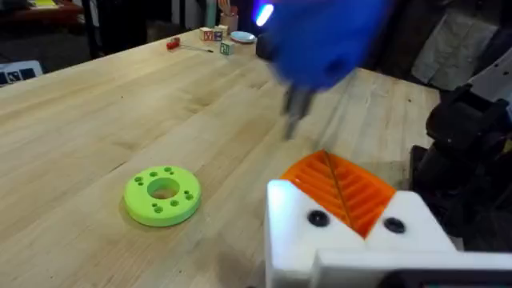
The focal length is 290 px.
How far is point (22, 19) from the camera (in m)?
1.177
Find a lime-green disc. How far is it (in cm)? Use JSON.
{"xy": [162, 190], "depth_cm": 37.2}
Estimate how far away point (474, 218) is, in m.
0.375
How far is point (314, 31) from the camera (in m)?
0.099
